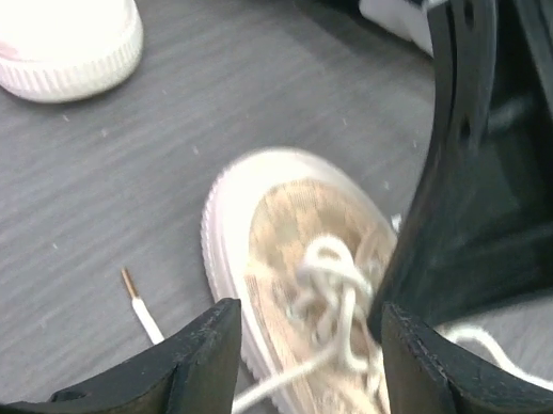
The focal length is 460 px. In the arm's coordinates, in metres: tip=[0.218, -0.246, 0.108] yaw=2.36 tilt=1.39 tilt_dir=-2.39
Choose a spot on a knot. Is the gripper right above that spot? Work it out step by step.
Knot: pixel (331, 276)
Where the gripper would land: (290, 353)
Error right in the image ≈ 0.014 m
Error up in the image ≈ 0.031 m
Image right, in the arm's axes = (cos(yaw), sin(yaw)) = (cos(2.36), sin(2.36)) = (-0.710, 0.704)
Image up, in the arm's axes = (-sin(yaw), cos(yaw)) = (-0.704, -0.710)
Move = error right * image right + error up * image up = 0.014 * (-0.710, 0.704) + 0.031 * (-0.704, -0.710) = (-0.032, -0.012) m
New position = tip + move = (0.218, -0.246) + (-0.032, -0.012) = (0.186, -0.258) m
Length of the move = sqrt((-0.032)^2 + (-0.012)^2) = 0.034 m
Lined up (within 0.02 m)? 0.034 >= 0.02, so no
